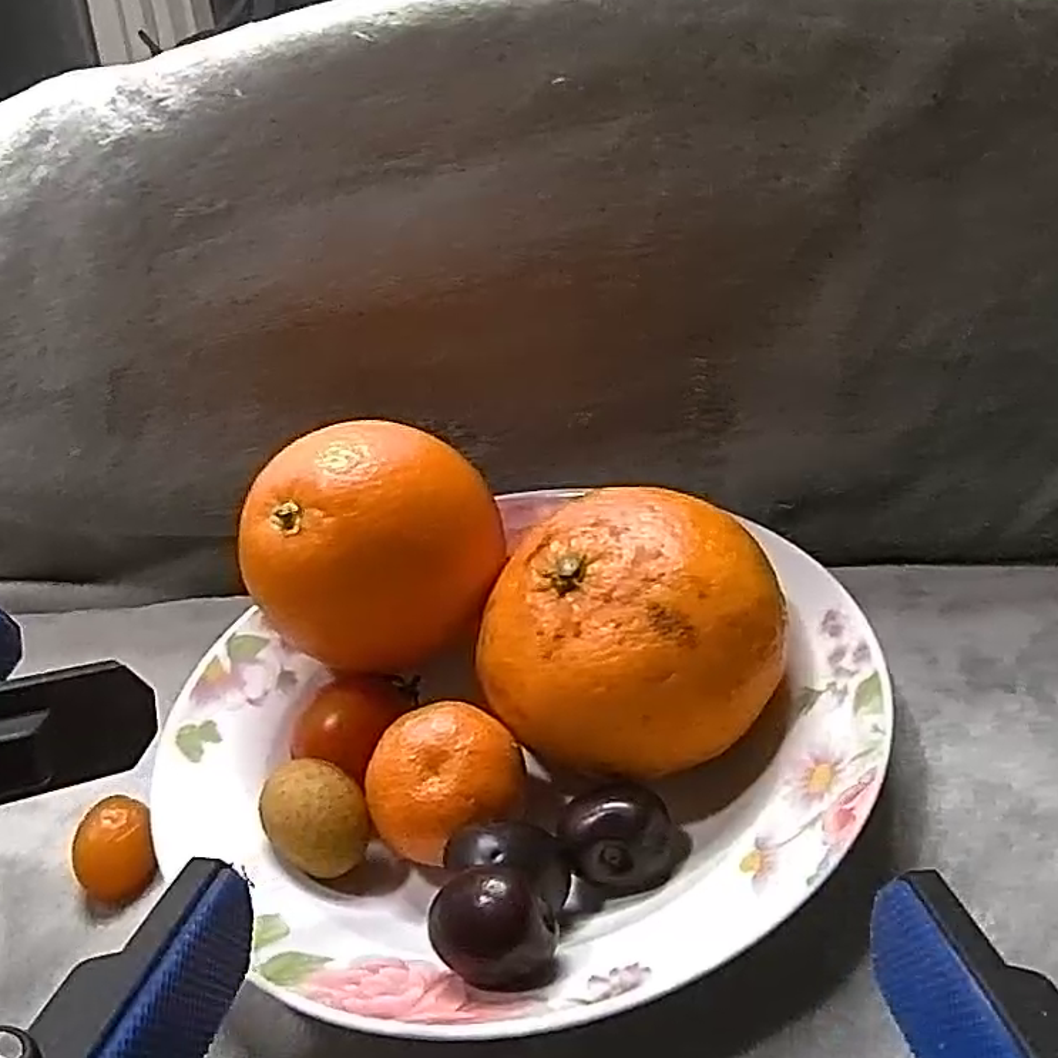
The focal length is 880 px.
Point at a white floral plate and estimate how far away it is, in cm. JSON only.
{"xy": [773, 816], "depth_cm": 17.9}
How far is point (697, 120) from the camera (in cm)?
19.8
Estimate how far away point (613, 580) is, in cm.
18.6
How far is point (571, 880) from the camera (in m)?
0.18
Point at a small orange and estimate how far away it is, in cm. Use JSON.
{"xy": [442, 771], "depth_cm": 18.6}
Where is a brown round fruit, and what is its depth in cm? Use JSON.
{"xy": [315, 809], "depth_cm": 18.7}
